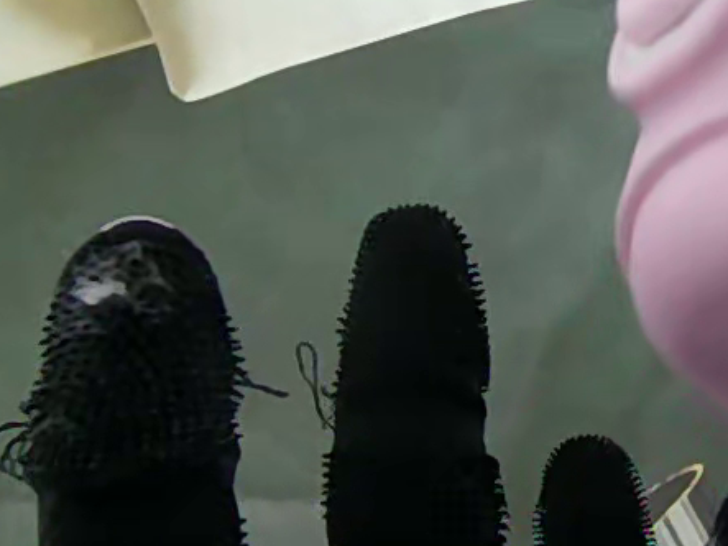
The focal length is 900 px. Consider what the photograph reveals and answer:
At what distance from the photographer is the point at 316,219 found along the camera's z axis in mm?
671

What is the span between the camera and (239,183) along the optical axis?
2.128 feet

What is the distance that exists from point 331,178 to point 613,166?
25.3cm

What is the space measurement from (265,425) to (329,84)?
9.57 inches

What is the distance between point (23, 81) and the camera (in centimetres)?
59.1

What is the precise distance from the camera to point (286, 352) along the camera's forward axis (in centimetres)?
66.4

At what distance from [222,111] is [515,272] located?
0.251m

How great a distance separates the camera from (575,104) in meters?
0.748

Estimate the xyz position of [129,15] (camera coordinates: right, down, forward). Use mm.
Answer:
(-139, -161, 615)

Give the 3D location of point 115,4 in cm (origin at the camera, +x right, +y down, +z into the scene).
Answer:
(-14.6, -16.7, 61.1)

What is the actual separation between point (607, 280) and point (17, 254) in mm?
436

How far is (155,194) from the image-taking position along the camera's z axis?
623 mm

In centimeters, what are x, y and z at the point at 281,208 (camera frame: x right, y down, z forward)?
(-5.2, -4.6, 66.1)

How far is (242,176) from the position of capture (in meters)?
0.650

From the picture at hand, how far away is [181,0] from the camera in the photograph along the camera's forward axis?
62.4cm

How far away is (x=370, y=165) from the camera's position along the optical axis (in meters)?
0.686

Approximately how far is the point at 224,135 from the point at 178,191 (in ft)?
0.159

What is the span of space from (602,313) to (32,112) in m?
0.444
